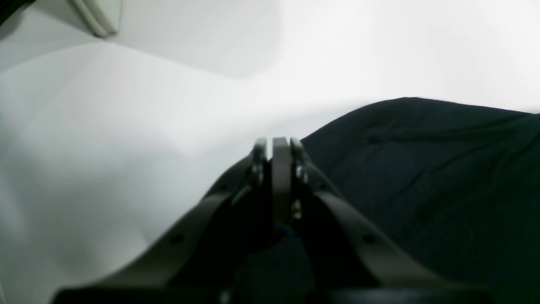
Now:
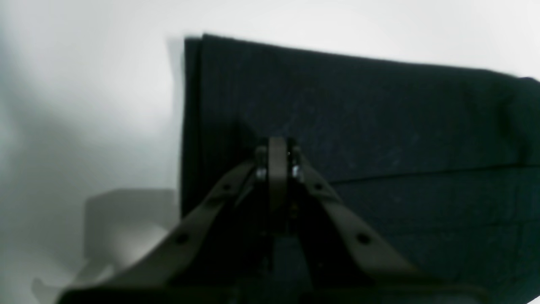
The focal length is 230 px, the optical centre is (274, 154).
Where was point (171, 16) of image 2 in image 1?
[206, 117]
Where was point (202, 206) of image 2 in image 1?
on the gripper
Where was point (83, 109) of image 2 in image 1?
[152, 177]
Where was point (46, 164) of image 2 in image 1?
[127, 215]
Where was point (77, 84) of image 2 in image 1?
[150, 162]
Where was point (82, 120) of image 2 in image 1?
[151, 184]
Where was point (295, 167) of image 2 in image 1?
on the gripper
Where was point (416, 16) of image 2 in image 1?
[359, 97]
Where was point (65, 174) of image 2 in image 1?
[138, 221]
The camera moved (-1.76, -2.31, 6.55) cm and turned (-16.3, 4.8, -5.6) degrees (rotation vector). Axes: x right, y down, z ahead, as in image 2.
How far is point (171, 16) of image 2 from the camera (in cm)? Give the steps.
Match in image 1: (206, 117)
Lens distortion: small
With the camera's turn undone = (206, 117) rotated by (16.3, -4.8, 5.6) degrees = (184, 34)
Disparity in y = 34 - 16 = 18 px
Pixels from centre = 34 - 154 = -120 px
Depth = (focal length * move down - pixels from centre * move ahead) / disparity = (230 * (-2.31) - (-120) * 6.55) / 18 = (-531.3 - (-786)) / 18 = 254.7 / 18 = 14.1 cm
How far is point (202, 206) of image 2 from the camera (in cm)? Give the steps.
Match in image 1: it moves with the camera, so can't triangulate
Depth by eye: about 7.7 cm
